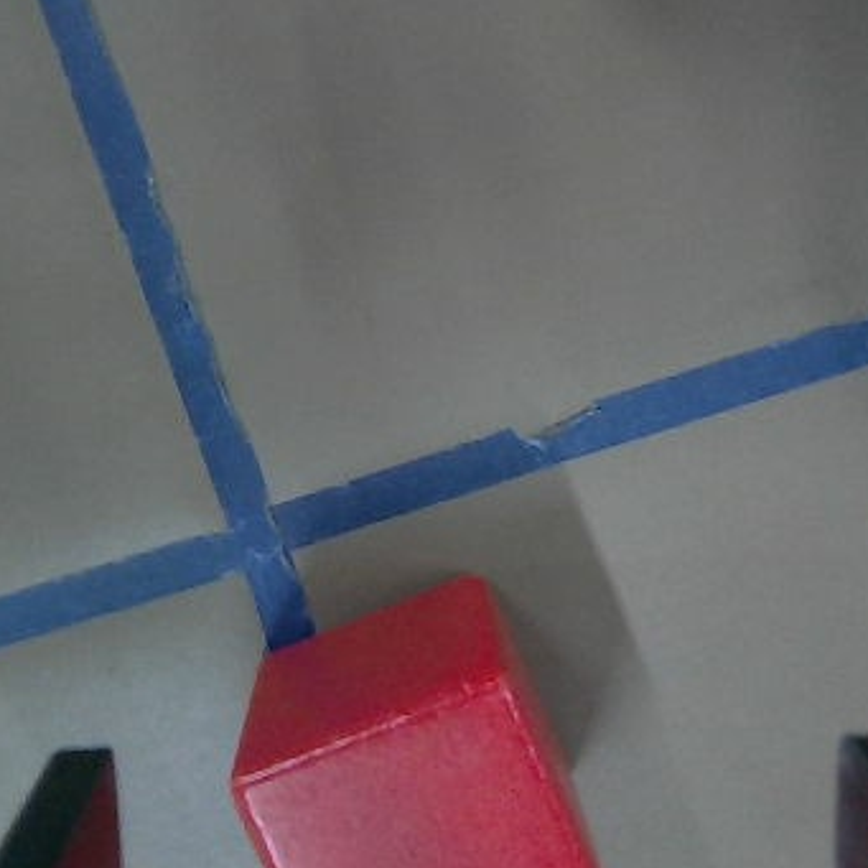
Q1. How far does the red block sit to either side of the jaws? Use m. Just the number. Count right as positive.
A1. -0.009

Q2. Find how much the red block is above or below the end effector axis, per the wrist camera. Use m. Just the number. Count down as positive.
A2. +0.014

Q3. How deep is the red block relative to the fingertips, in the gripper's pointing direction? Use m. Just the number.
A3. 0.027

